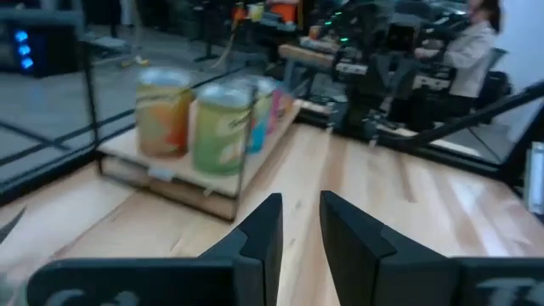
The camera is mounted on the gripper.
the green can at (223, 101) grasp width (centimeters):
5.9
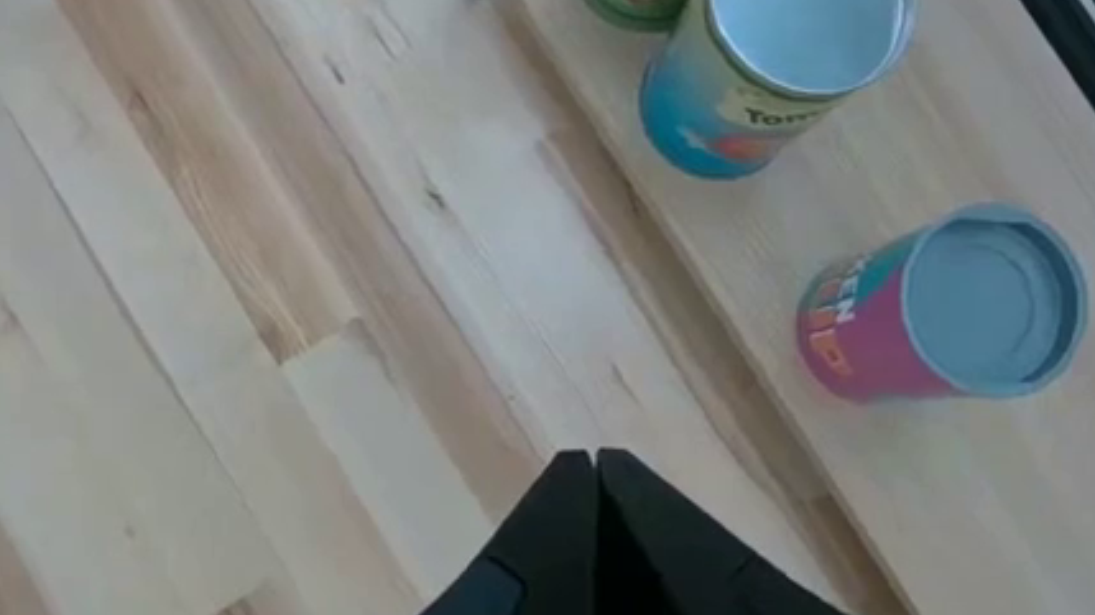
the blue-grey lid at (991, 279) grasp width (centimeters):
6.1
